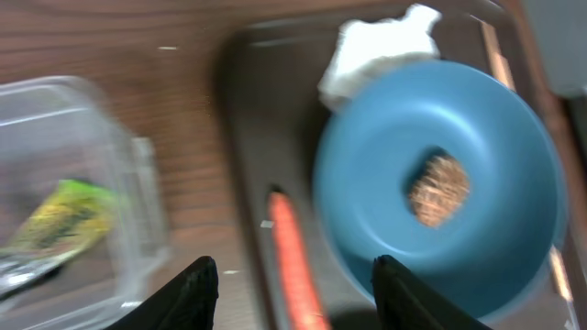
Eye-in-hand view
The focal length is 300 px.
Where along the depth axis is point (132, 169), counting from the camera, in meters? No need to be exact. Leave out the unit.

0.23

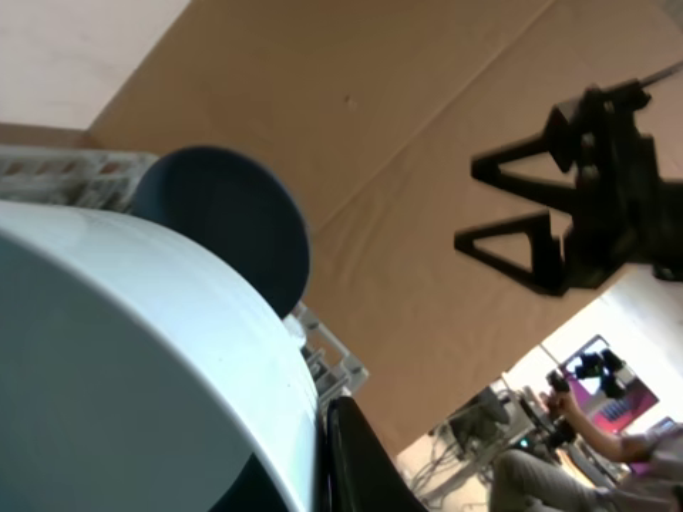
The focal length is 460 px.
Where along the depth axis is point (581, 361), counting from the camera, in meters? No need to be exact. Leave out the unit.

2.78

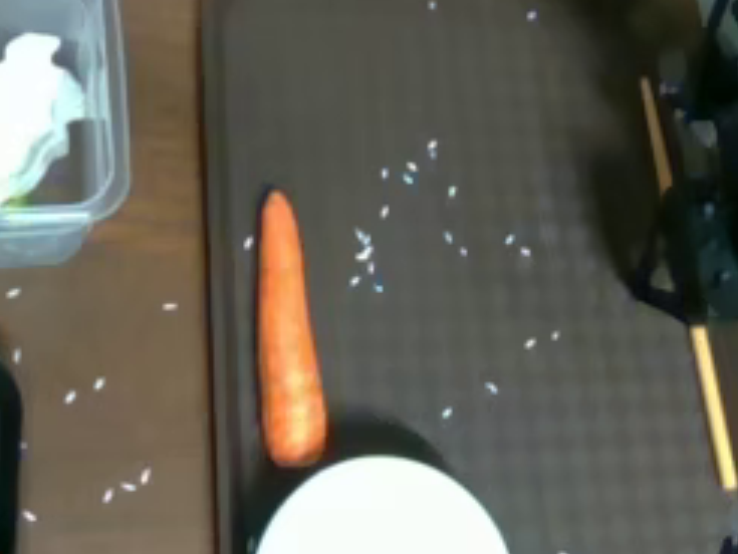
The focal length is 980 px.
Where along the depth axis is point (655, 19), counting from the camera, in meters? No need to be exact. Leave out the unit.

0.62

